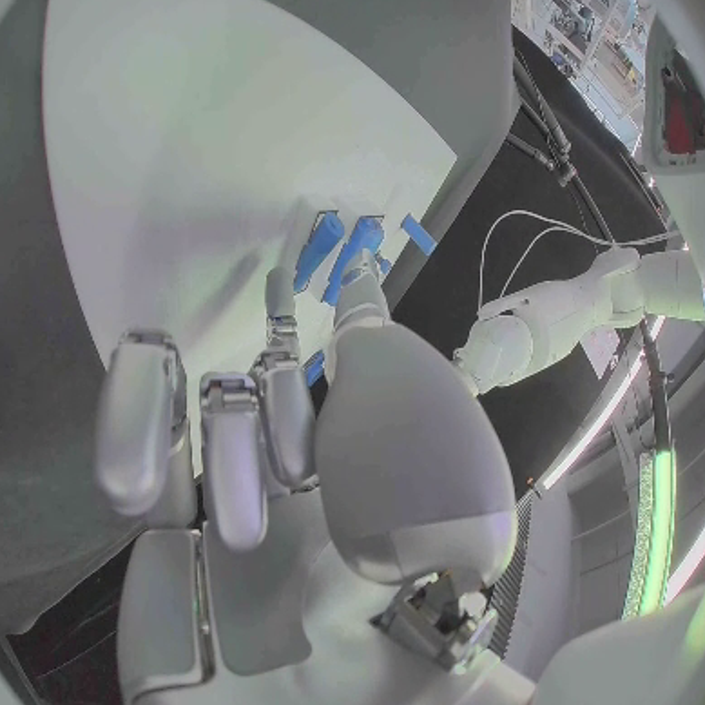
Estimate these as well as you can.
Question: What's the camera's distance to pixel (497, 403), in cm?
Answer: roughly 98.6 centimeters

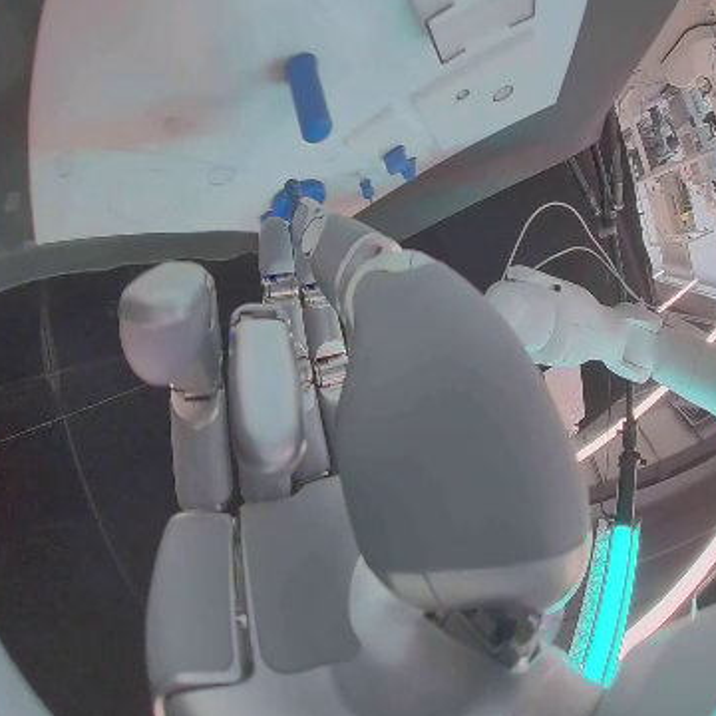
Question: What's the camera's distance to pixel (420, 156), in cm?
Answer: roughly 27.3 centimeters

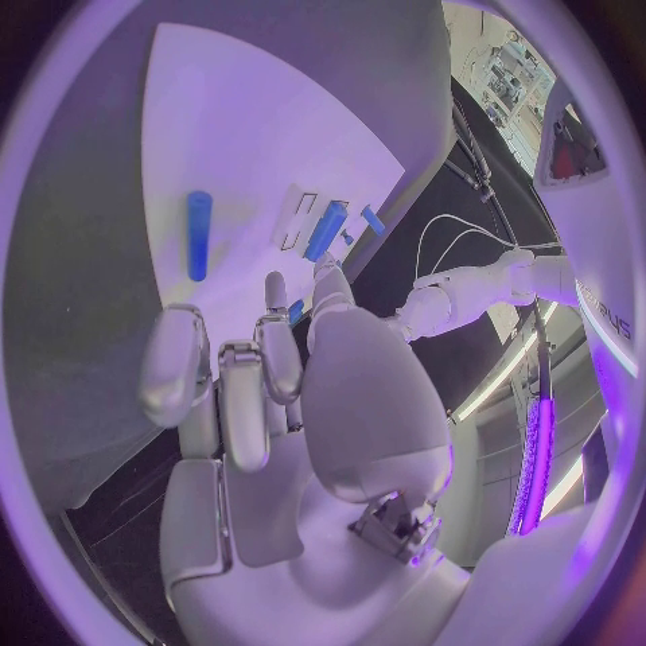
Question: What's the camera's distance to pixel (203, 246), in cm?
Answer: roughly 9.5 centimeters

